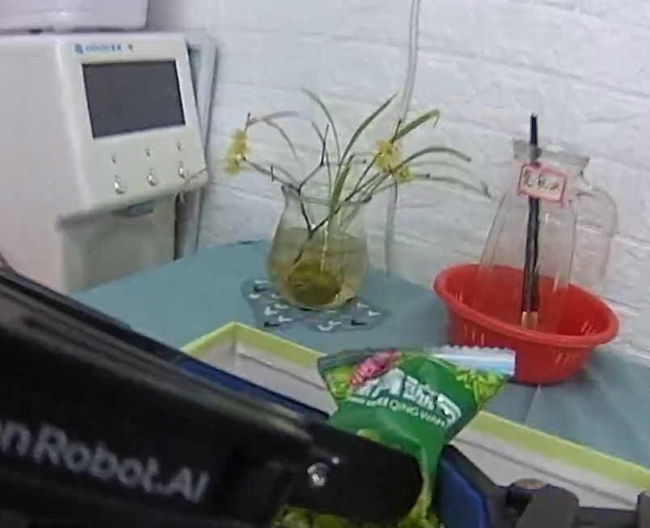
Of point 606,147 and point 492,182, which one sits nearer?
point 606,147

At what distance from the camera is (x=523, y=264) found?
1.902 feet

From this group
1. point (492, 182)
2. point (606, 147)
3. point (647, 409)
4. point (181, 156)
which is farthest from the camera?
point (181, 156)

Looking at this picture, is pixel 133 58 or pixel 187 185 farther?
pixel 187 185

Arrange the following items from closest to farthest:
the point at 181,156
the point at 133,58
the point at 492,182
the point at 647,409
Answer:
the point at 647,409, the point at 492,182, the point at 133,58, the point at 181,156

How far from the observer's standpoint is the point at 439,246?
2.329ft

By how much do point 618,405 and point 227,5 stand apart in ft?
2.293

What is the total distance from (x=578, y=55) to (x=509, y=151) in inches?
5.29

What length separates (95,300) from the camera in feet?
1.951

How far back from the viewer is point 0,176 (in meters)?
0.750

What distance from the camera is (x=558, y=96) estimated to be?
0.594 m

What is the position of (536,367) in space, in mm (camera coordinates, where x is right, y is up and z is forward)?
(191, -91, 512)

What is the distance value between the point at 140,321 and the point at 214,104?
39.2cm

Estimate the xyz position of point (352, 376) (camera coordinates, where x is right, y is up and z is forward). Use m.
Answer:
(0.007, -0.028, 0.151)

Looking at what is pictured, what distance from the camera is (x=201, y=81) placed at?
81.7cm

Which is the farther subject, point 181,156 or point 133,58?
point 181,156

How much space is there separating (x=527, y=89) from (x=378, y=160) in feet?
0.628

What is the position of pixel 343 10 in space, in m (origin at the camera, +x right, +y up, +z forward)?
(0.024, 0.315, 0.699)

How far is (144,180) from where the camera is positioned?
29.19 inches

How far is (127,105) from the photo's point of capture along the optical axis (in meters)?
0.713

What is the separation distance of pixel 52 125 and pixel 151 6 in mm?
306

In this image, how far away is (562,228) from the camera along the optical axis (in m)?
0.544

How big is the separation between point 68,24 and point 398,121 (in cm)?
42.7
